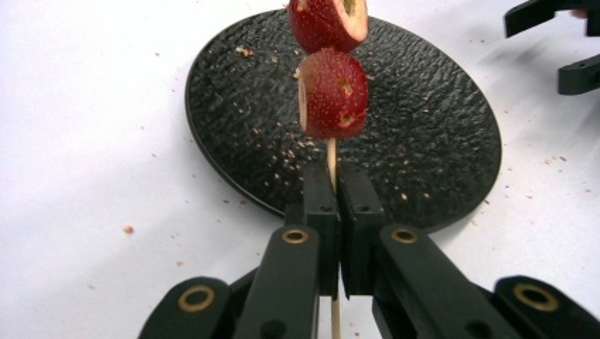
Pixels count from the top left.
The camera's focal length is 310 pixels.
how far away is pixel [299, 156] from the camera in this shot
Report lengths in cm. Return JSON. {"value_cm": 18.4}
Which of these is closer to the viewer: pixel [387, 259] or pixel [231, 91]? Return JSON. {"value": "pixel [387, 259]"}
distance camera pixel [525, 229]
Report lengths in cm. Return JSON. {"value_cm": 19.0}
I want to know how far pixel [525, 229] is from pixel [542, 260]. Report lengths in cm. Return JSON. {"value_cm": 2.0}
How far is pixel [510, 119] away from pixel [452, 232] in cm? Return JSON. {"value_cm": 13.4}
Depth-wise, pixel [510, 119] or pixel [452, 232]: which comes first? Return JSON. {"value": "pixel [452, 232]"}
